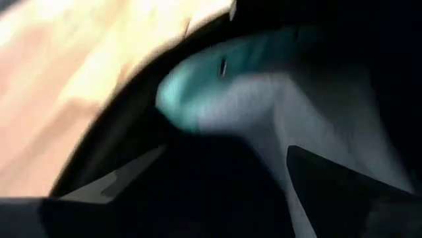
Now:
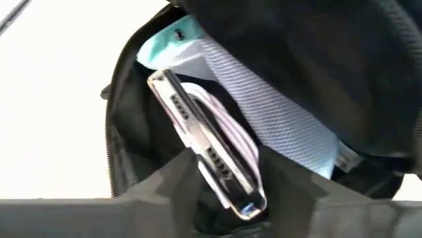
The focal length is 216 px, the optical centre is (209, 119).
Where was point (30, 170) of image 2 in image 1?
out of view
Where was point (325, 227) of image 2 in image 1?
on the gripper
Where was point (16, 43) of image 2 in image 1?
[18, 31]
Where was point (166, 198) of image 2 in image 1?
on the gripper
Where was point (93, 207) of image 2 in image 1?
on the gripper
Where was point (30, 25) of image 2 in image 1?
[42, 11]
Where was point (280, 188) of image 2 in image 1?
on the gripper
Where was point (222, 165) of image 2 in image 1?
out of view
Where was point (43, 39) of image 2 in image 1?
[56, 32]
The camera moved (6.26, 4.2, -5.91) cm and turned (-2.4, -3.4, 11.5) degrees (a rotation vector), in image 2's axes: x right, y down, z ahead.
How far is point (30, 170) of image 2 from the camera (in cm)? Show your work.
Match in image 1: out of view, so can't triangulate
Estimated depth: about 20.8 cm
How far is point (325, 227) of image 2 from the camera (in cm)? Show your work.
Match in image 1: it moves with the camera, so can't triangulate
Estimated depth: about 5.4 cm
